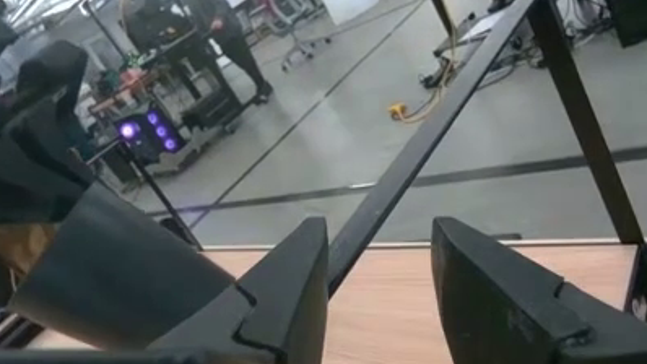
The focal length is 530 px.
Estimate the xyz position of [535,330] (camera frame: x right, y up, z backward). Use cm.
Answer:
(2.5, -1.8, -6.4)

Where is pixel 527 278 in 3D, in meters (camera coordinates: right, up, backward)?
(0.029, -0.014, -0.076)

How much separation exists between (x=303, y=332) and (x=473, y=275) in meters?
0.028

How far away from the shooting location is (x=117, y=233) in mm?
294

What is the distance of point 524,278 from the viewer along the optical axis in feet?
0.249

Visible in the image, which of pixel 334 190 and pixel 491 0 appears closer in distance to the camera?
pixel 334 190

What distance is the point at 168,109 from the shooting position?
4.501 m

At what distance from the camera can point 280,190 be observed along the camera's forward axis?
302.0 cm

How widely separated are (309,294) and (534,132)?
2.212 m

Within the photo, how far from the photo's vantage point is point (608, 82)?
2.076m

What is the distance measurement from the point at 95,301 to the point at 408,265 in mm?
193

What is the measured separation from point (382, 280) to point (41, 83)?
0.251m

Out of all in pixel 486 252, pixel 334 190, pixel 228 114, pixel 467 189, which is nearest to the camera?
pixel 486 252

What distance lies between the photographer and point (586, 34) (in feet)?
8.291

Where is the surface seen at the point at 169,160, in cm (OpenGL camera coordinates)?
(-129.4, 19.0, -446.0)

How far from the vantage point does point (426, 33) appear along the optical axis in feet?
12.729

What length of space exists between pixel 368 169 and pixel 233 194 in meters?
1.088

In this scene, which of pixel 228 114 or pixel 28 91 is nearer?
pixel 28 91

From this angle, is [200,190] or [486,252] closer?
[486,252]

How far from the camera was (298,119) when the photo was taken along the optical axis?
3926 millimetres

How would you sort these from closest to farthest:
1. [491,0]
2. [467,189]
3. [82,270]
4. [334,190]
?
[82,270] → [467,189] → [334,190] → [491,0]

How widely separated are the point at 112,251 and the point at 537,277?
258 millimetres

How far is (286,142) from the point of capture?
12.187 ft
